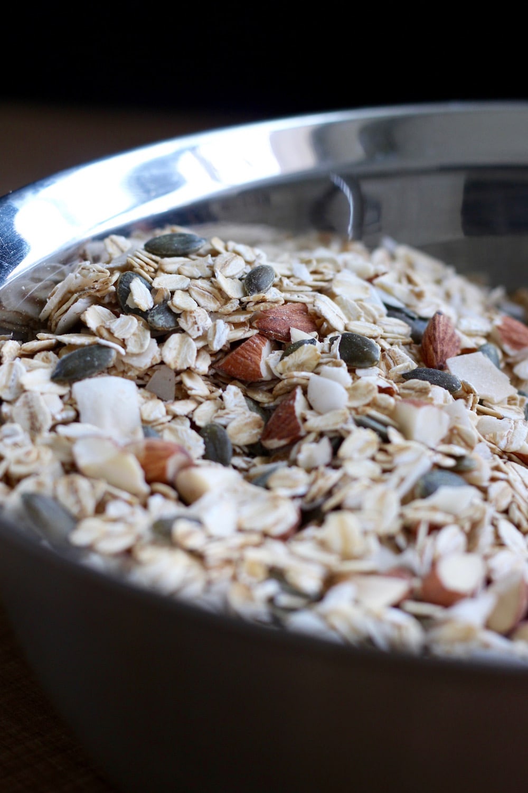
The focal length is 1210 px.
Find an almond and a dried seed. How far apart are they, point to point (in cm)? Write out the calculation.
Almond: at (160, 458), depth: about 20.9 cm
Dried seed: at (83, 363), depth: about 23.0 cm
Offset in the image plane: about 2.4 cm
Depth offset = 23.0 - 20.9 = 2.1 cm
Distance = sqrt(offset in the image plane^2 + depth offset^2) = sqrt(2.4^2 + 2.1^2) = 3.2 cm
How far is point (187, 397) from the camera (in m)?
0.237
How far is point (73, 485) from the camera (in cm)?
20.1
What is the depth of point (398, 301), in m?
0.279
